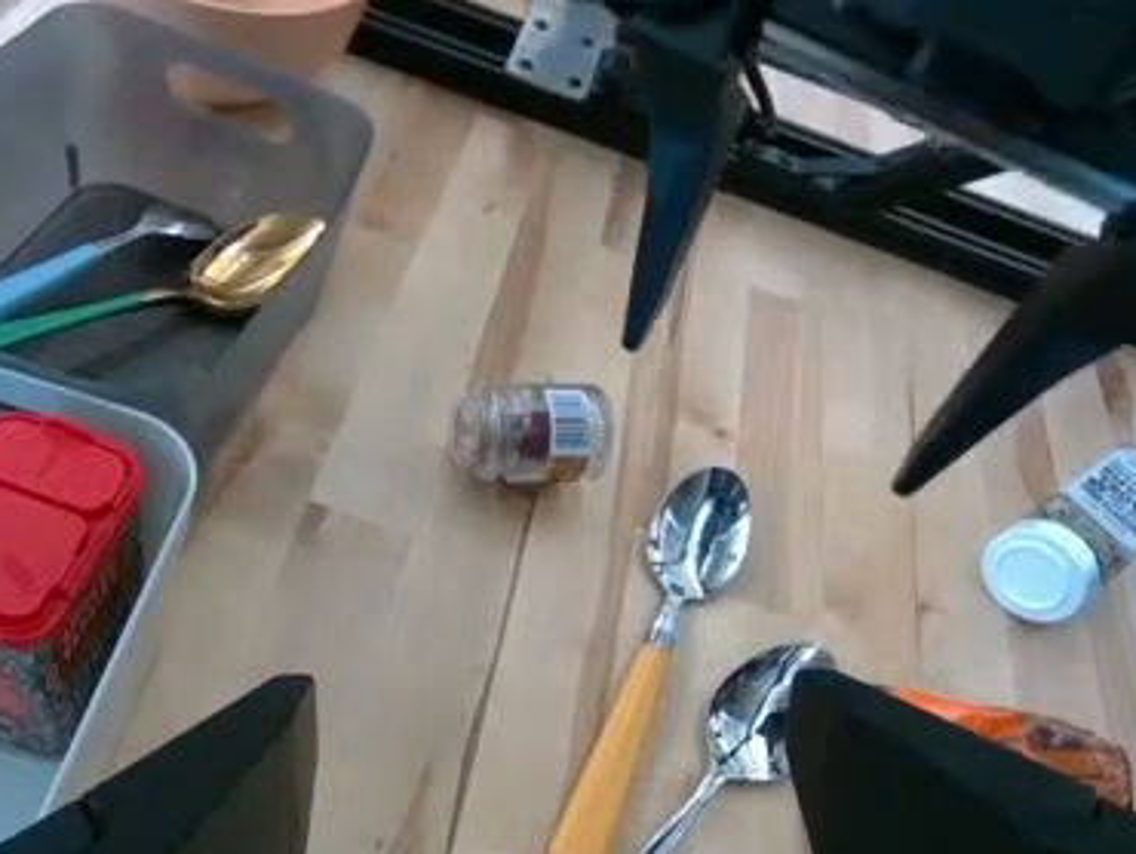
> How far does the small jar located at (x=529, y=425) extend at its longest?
Estimated 6.5cm.
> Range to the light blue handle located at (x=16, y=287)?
Close to 39.5cm.
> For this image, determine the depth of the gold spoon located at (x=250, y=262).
That's 42.8cm.
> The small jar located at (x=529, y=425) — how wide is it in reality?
Maybe 3.9cm.
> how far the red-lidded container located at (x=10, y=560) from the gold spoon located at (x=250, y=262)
About 22.0cm.
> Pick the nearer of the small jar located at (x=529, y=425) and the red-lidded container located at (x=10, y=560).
Pretty sure it's the red-lidded container.
